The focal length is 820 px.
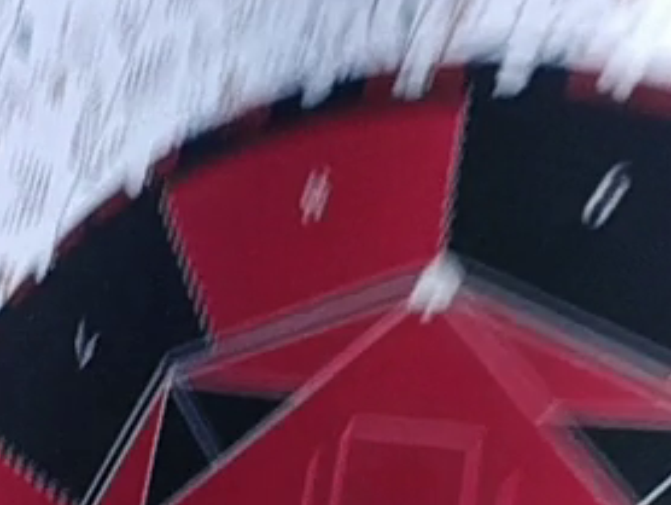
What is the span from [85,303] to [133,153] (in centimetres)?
7.3

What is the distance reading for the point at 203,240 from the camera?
332mm

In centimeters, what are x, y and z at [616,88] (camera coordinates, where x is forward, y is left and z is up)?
(28.8, -10.3, 6.1)

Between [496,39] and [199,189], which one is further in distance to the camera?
[199,189]

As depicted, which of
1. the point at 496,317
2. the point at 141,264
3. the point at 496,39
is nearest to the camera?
the point at 496,317

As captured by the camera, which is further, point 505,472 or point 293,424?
point 293,424

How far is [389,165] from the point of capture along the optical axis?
1.021 feet

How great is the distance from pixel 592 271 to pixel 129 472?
7.33 inches

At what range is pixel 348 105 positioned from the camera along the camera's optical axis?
0.331m

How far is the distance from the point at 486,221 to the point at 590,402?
7.5 cm

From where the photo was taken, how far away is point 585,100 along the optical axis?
0.953ft

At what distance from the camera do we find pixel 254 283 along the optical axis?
0.313m

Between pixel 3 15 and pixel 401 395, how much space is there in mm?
359

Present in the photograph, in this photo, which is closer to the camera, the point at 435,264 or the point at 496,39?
the point at 435,264

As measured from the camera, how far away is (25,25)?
455 mm

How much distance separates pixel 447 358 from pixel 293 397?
0.187 feet

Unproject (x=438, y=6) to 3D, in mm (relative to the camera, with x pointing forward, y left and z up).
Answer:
(338, -42, 105)

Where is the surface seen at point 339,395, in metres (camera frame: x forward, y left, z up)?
(0.281, -0.001, -0.049)

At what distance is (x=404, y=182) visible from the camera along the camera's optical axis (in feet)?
1.003

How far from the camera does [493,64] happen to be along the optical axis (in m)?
0.313

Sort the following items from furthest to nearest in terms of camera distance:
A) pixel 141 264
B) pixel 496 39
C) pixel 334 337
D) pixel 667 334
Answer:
pixel 141 264 > pixel 496 39 > pixel 334 337 > pixel 667 334

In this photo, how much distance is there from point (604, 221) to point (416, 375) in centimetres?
8.3

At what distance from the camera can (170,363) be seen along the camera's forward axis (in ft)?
1.031
